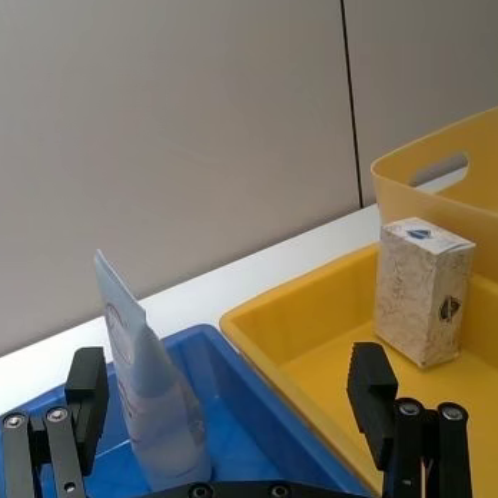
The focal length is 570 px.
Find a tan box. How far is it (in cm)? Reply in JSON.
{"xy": [425, 259], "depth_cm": 39.1}
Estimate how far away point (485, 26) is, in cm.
66.2
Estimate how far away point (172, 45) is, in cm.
52.3
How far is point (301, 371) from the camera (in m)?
0.461
